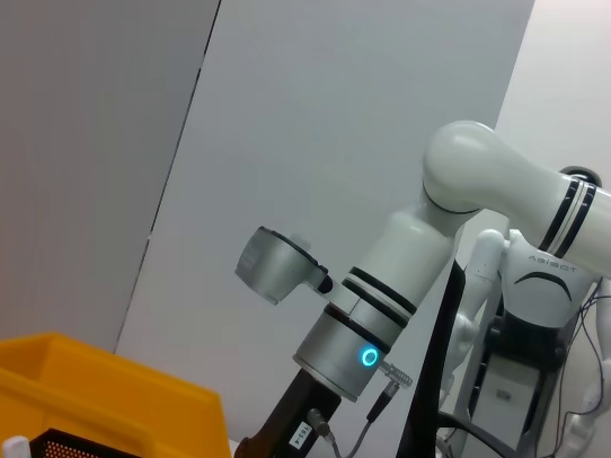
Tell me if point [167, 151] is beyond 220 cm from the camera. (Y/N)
N
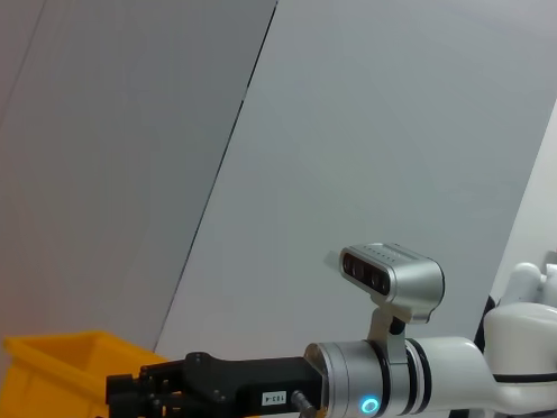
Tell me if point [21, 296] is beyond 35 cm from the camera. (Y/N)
Y
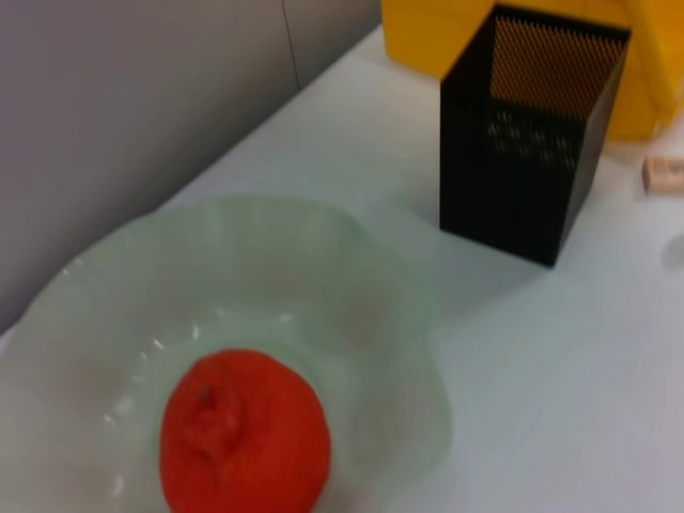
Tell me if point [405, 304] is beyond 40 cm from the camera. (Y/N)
N
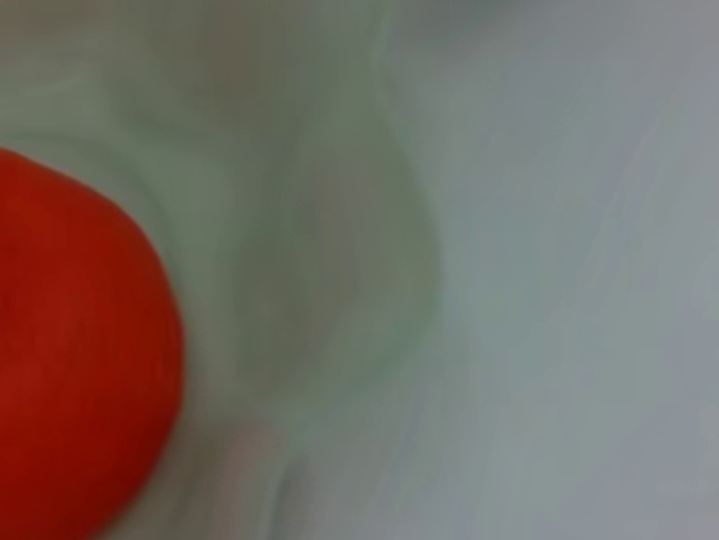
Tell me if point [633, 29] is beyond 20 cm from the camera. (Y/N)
Y
